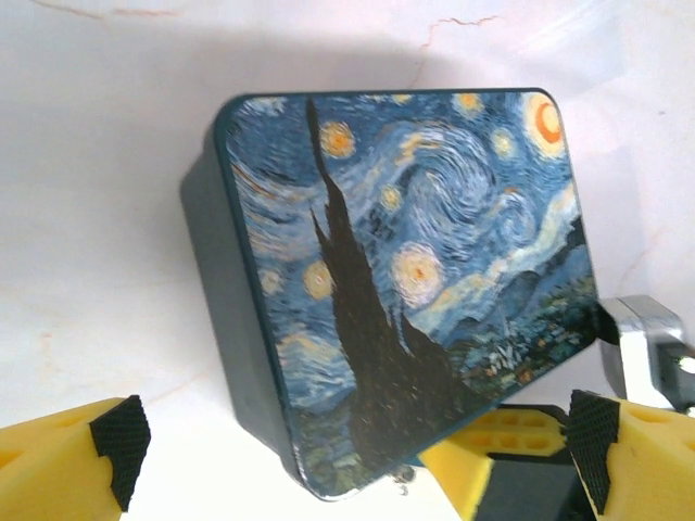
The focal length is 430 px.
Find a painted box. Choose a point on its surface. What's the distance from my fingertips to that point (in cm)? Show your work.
Where the fingertips would meet: pixel (355, 418), depth: about 9.4 cm
Painted box: pixel (411, 261), depth: about 15.7 cm
Forward = object depth - fingertip depth = 15.7 - 9.4 = 6.3 cm
Right of the fingertips: about 2.1 cm
Down from the fingertips: about -3.4 cm
Total distance = sqrt(forward^2 + right^2 + down^2) = sqrt(6.3^2 + 2.1^2 + (-3.4)^2) = 7.5 cm
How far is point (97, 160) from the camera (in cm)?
17.3
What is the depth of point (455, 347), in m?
0.164
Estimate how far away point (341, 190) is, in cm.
14.4
